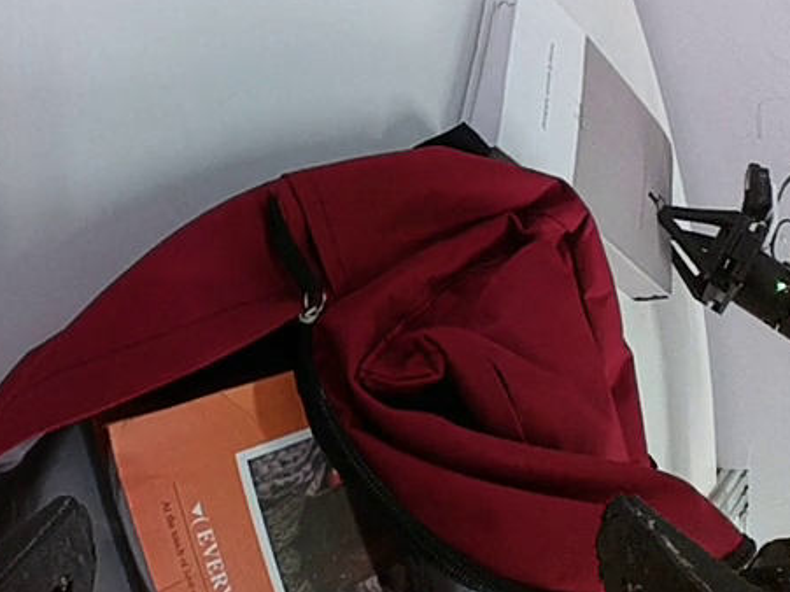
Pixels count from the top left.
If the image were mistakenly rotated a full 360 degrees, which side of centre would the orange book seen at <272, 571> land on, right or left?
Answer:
Left
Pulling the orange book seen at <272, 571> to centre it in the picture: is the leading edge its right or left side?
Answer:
Right
